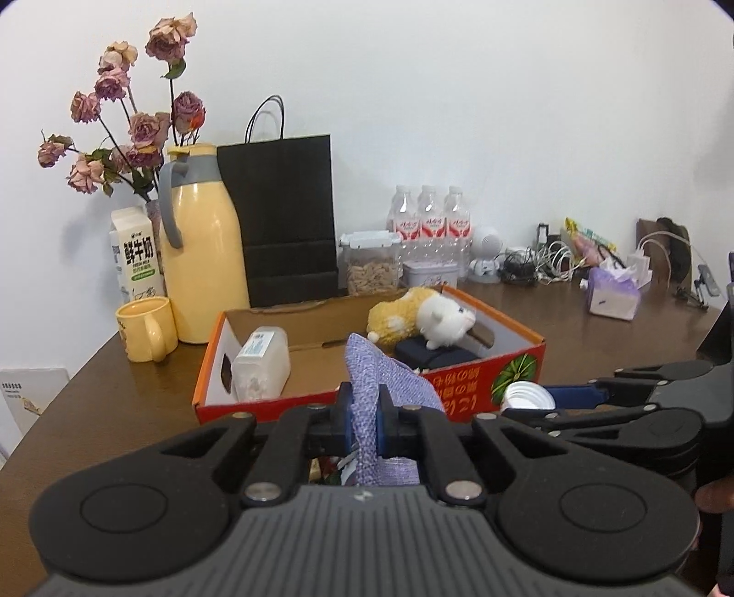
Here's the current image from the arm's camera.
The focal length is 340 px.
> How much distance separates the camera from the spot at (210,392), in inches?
about 10.5 inches
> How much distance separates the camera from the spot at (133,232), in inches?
about 19.6 inches
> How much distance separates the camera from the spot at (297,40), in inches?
about 22.9 inches
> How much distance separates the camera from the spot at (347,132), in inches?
about 26.8 inches
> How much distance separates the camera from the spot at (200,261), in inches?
about 18.4 inches
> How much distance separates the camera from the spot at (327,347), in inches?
about 18.9 inches
